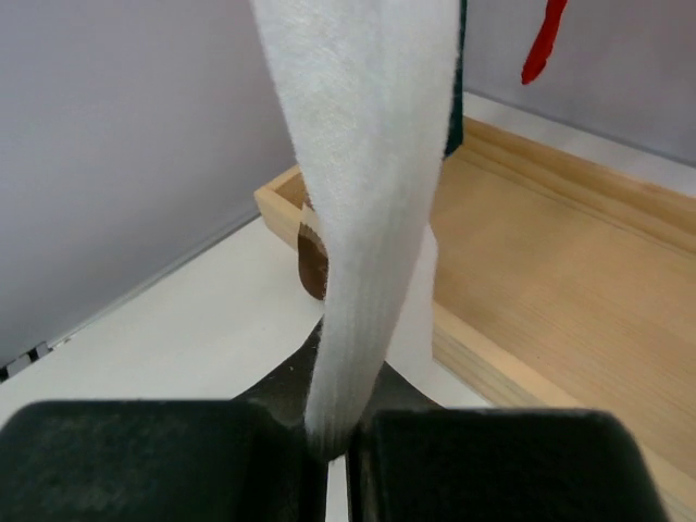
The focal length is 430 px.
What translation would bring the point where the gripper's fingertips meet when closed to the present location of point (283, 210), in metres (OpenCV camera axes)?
(-0.060, -0.073, 0.270)

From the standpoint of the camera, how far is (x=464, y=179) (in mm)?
477

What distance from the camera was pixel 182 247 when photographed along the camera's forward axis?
53.2 cm

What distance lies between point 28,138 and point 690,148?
26.37 inches

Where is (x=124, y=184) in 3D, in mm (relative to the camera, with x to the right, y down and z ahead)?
(-239, -86, 452)

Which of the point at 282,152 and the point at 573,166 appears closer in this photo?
the point at 573,166

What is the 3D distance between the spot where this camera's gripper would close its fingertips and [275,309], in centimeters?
26.2

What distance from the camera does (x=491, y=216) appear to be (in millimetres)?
433

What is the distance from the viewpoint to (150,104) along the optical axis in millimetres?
429

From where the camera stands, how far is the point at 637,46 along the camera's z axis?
1.464ft

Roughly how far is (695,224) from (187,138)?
493 mm

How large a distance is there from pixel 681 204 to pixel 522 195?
0.137 metres

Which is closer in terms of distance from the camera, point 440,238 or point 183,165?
point 440,238

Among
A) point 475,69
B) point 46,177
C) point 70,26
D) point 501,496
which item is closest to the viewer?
point 501,496

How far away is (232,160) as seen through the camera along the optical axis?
522 millimetres

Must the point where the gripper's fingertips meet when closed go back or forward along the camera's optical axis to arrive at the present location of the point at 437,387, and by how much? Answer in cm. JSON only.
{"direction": "forward", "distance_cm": 17.7}

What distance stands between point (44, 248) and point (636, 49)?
2.149 feet

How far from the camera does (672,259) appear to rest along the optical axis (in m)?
0.365

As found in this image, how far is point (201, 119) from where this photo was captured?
472mm

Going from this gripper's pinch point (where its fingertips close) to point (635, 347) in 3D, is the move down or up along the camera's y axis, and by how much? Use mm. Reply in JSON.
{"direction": "down", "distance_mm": 43}

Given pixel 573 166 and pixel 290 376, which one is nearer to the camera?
pixel 290 376

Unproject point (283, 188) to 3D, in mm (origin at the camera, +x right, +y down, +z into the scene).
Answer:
(-68, -80, 449)

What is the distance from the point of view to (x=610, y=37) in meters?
0.461

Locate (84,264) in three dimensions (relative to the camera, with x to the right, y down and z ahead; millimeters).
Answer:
(-292, 0, 467)

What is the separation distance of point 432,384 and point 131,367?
267mm

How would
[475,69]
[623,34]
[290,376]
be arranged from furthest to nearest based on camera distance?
1. [475,69]
2. [623,34]
3. [290,376]

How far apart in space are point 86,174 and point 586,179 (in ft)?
1.599
